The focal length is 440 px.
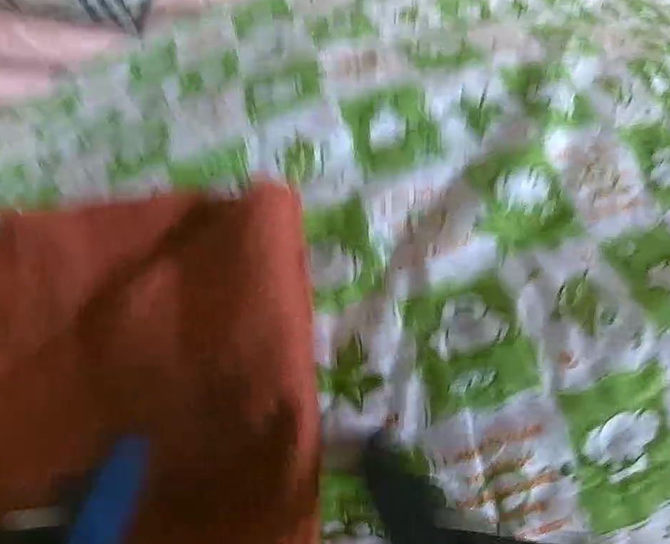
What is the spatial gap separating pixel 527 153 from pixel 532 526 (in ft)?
0.42

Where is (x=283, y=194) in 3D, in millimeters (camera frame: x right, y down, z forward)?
(-18, -29, 159)

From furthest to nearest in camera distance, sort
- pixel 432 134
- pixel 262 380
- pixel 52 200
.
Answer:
1. pixel 52 200
2. pixel 432 134
3. pixel 262 380

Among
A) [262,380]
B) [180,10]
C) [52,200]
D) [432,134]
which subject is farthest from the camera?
[180,10]

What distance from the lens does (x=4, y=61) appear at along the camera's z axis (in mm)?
242

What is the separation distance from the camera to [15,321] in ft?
0.55

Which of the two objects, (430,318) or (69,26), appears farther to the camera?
(69,26)

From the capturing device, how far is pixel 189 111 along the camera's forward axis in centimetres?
20.3

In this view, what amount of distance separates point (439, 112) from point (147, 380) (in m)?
0.15

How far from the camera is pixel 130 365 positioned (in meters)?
0.14

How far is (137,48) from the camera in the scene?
10.19 inches

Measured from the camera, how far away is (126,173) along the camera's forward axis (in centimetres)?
19.2

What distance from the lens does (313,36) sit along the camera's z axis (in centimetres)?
21.5

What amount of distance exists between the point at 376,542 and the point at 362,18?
24.5cm

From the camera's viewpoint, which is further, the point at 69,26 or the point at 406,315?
the point at 69,26

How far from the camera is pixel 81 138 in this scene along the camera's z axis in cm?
22.7

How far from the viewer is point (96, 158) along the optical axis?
20.9cm

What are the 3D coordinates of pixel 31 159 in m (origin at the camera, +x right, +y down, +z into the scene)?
(-0.196, -0.082, 0.232)

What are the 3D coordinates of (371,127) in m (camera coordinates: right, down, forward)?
(0.017, -0.060, 0.174)

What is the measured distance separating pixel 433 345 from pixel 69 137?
247 mm

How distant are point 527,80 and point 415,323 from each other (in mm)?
129

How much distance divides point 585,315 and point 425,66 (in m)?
0.13

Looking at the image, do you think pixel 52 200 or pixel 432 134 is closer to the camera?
pixel 432 134
